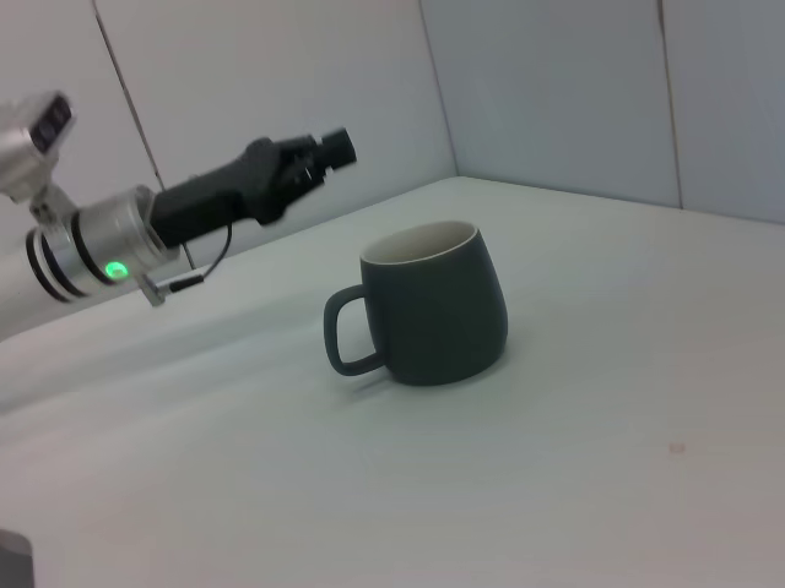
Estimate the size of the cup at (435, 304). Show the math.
True size: about 12.0 cm
Edges: (324, 332), (499, 288)
Size in pixels = sqrt((499 - 324)^2 + (332 - 288)^2) = 180 px
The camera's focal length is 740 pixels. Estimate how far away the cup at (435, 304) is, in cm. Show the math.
Depth = focal length * true size / size in pixels = 740 * 12.0 / 180 = 49.3 cm
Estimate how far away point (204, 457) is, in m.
0.470
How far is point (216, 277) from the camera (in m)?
0.835
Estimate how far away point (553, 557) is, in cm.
32.0
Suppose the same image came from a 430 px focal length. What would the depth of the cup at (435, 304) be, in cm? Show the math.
Depth = focal length * true size / size in pixels = 430 * 12.0 / 180 = 28.7 cm
